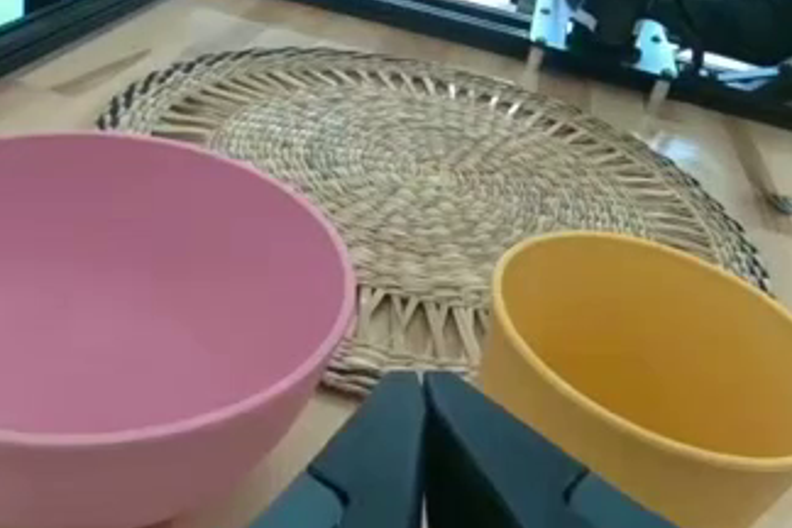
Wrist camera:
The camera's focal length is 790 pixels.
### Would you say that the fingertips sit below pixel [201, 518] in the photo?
No.

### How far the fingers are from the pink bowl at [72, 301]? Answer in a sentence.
Measured from the fingertips, the pink bowl is 8.1 inches away.

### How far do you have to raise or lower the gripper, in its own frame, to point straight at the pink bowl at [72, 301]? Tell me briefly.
It's 2.0 inches down.

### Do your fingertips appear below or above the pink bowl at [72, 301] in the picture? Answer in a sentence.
In the picture, the fingertips are below the pink bowl at [72, 301].

